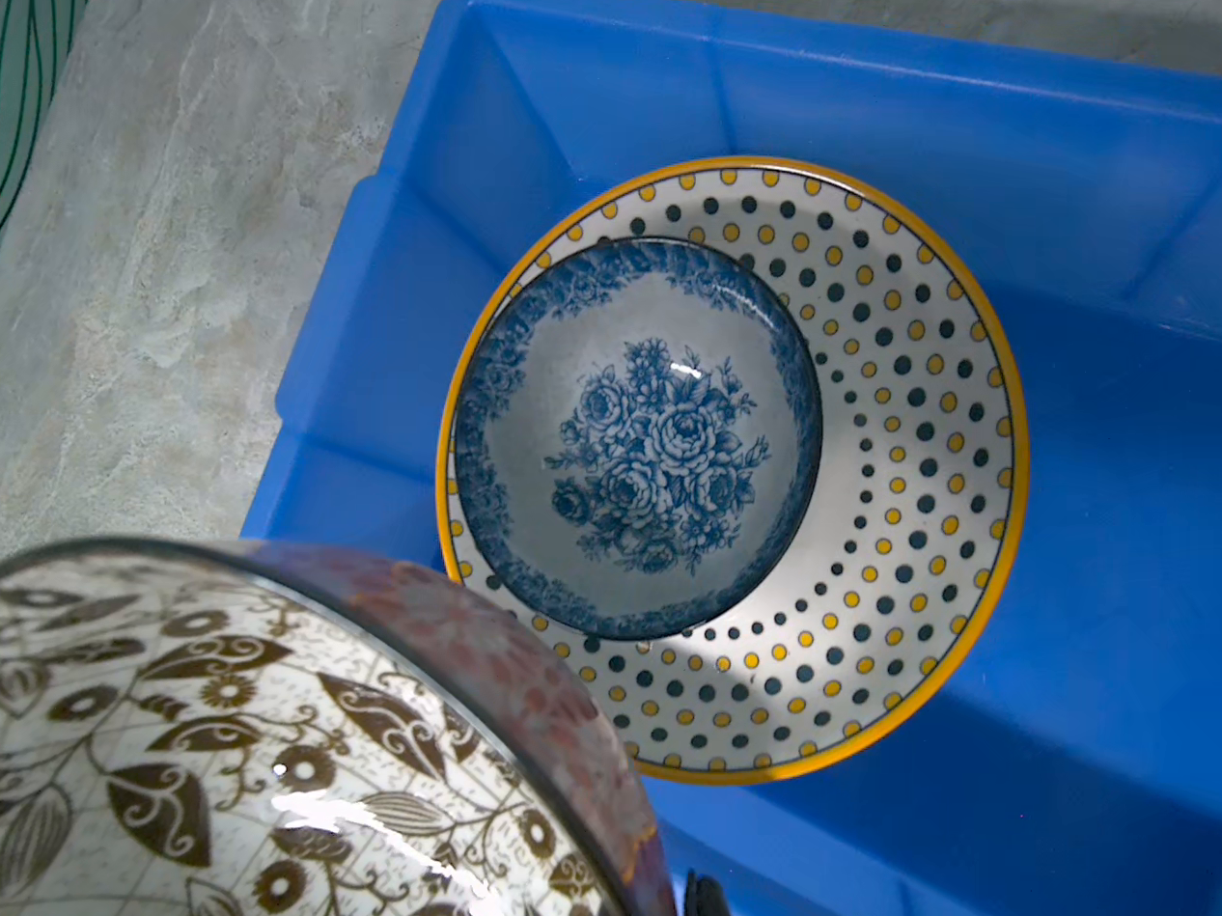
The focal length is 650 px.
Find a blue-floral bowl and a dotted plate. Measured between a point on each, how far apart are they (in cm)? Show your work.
Blue-floral bowl: pixel (637, 394), depth ≈ 23.8 cm
Dotted plate: pixel (779, 687), depth ≈ 23.4 cm
Gap across the image ≈ 11.1 cm
Depth gap = 23.8 - 23.4 = 0.4 cm
Straight-line distance = sqrt(gap across the image^2 + depth gap^2) = sqrt(11.1^2 + 0.4^2) = 11.1 cm
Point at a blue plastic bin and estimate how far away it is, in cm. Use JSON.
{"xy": [1178, 884], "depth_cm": 22.3}
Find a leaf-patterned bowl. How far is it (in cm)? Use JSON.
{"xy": [270, 808], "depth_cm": 13.7}
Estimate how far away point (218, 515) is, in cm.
36.9
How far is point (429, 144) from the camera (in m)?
0.237
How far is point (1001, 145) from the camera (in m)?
0.194
